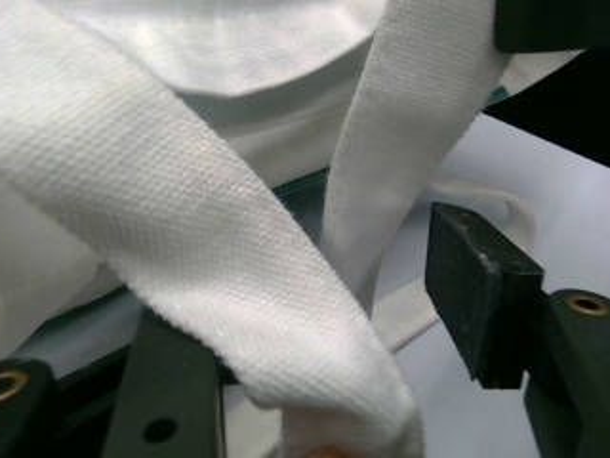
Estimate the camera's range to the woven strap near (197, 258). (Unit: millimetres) Approx. 80 millimetres
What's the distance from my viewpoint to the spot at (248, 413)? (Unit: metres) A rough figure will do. Approx. 0.16 metres
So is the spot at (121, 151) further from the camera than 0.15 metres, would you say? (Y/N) N
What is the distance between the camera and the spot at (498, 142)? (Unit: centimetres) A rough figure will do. Approx. 30 centimetres
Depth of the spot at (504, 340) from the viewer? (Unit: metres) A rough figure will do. Approx. 0.08 metres
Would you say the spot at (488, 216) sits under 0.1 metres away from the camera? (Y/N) N
